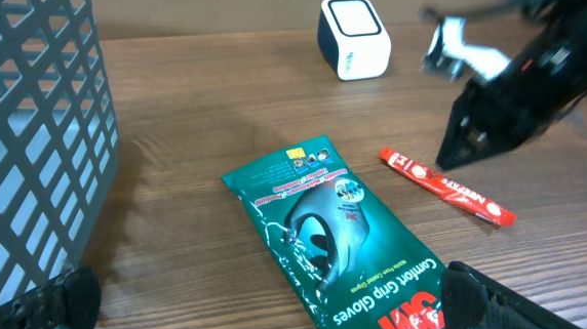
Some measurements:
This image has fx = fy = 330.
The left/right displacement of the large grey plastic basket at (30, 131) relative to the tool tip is 0.141 m left.
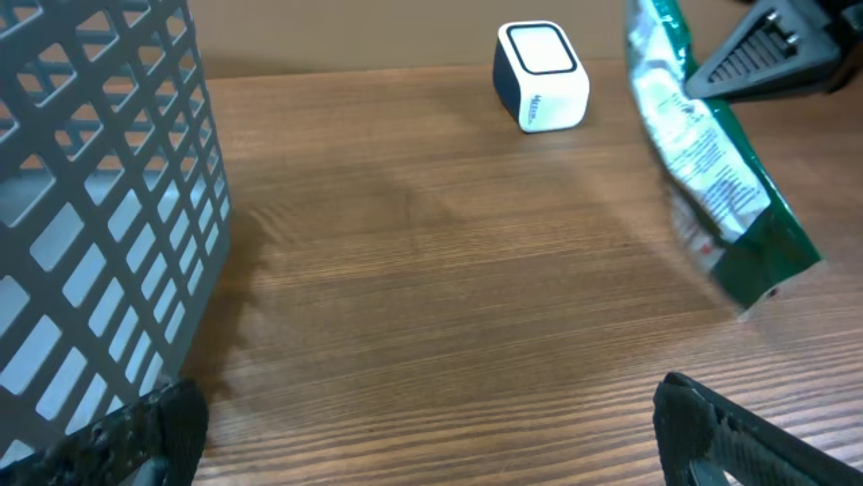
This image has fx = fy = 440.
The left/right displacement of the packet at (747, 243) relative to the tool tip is 0.211 m right.
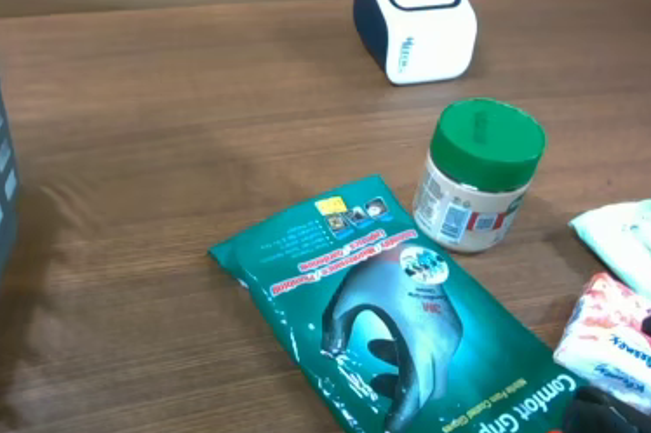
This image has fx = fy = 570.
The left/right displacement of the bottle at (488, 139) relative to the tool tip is 0.129 m right.
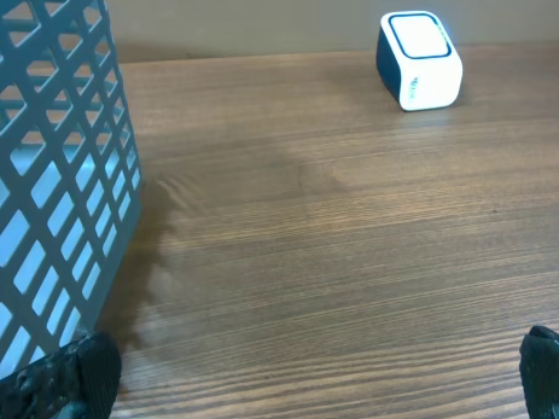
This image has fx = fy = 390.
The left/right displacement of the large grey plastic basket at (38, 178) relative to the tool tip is 0.143 m left.
